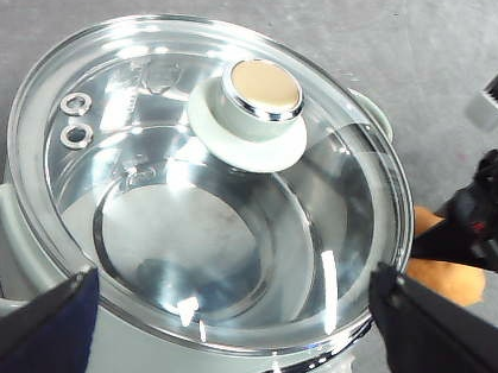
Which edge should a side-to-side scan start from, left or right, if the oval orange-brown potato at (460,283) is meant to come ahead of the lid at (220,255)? right
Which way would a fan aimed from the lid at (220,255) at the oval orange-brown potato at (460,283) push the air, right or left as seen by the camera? right
